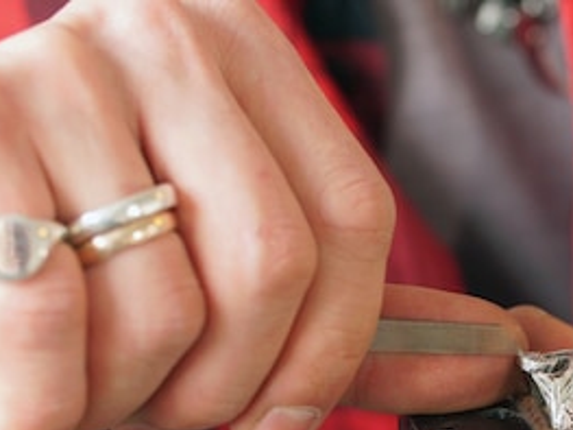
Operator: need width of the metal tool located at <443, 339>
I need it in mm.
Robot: 6 mm
